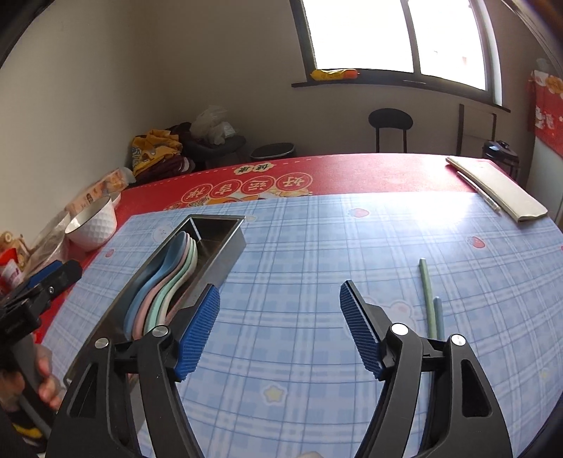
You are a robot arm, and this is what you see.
depth of the counter located at x=387, y=173
Around 37.9 cm
Between the checked mat located at x=317, y=247 and the point at x=246, y=178, which is at greater depth?
The point at x=246, y=178
How far into the scene is the point at x=378, y=173, counting from the camera?
Around 38.6 cm
Estimate the camera's range to the metal holder located at x=225, y=247.
Around 22.7 cm
Report the depth value at the point at x=404, y=209.
Around 28.1 cm
